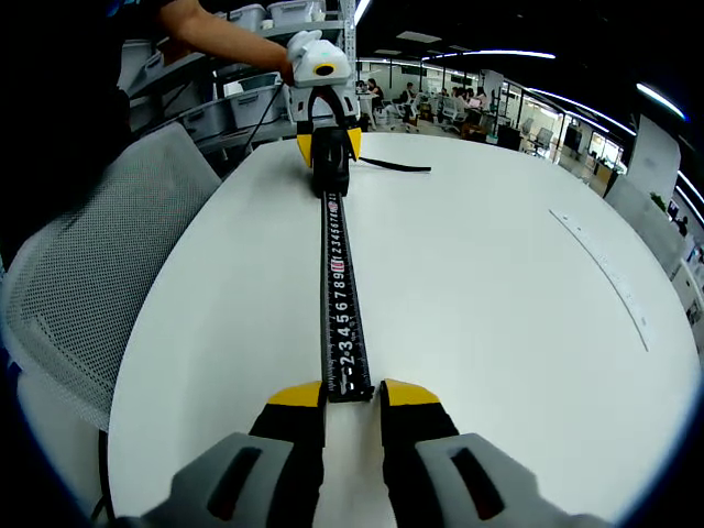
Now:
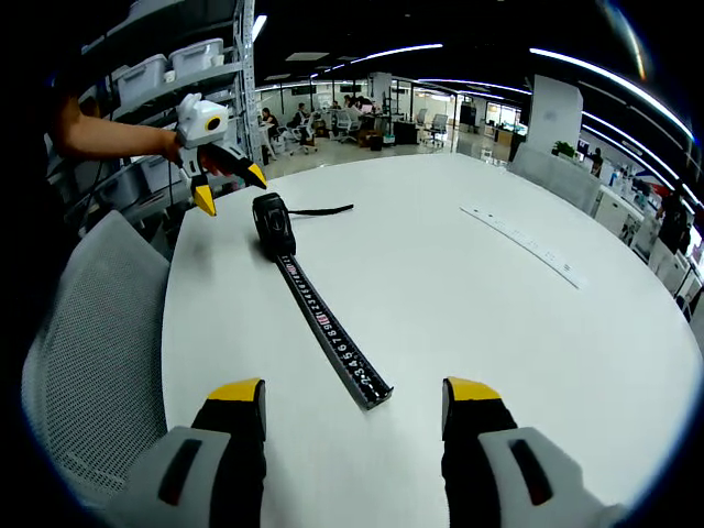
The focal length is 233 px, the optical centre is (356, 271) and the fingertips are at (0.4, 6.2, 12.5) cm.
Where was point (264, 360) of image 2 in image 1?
[255, 306]
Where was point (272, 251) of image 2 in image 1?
[320, 186]
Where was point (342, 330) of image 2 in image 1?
[353, 285]
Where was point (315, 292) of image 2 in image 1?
[345, 234]
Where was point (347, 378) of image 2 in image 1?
[324, 349]
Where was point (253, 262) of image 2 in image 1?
[301, 197]
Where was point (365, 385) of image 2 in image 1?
[342, 367]
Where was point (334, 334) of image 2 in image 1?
[341, 287]
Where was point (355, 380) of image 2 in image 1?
[333, 354]
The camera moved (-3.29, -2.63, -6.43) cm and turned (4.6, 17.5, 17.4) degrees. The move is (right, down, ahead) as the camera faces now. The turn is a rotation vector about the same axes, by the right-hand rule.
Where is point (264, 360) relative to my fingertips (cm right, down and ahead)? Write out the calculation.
Same point in image 1: (255, 306)
Lens distortion: large, but it mostly cancels out here
With the camera's turn undone = (255, 306) rotated by (-4.6, -17.5, -17.4) degrees = (175, 382)
Shift in x = 175 − 264 = -89 px
Pixels from centre = 175 − 356 = -181 px
Depth = (focal length × move right − pixels from centre × move ahead) ÷ shift = (233 × (-3.29) − (-181) × (-6.43)) ÷ (-89) = (-766.57 − 1163.83) ÷ (-89) = -1930.4 ÷ (-89) = 21.7 cm
Right of the camera ≈ -9.6 cm
Down from the camera ≈ 9.2 cm
From the fingertips = (right, down, depth) − fingertips = (-9.6, 9.2, 21.7) − (0.4, 6.2, 12.5) = (-10.0, 3.0, 9.2) cm
Would closing now pinch that exact spot? no
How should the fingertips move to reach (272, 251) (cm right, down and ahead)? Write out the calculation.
Same point in image 1: (320, 186)
Lens distortion: small
With the camera's turn undone = (320, 186) rotated by (-4.6, -17.5, -17.4) degrees = (220, 225)
Shift in x = 220 − 272 = -52 px
Pixels from centre = 220 − 356 = -136 px
Depth = (focal length × move right − pixels from centre × move ahead) ÷ shift = (233 × (-3.29) − (-136) × (-6.43)) ÷ (-52) = (-766.57 − 874.48) ÷ (-52) = -1641.05 ÷ (-52) = 31.6 cm
Right of the camera ≈ -12.0 cm
Down from the camera ≈ -2.9 cm
From the fingertips = (right, down, depth) − fingertips = (-12.0, -2.9, 31.6) − (0.4, 6.2, 12.5) = (-12.4, -9.1, 19.1) cm
Would closing now pinch that exact spot? no
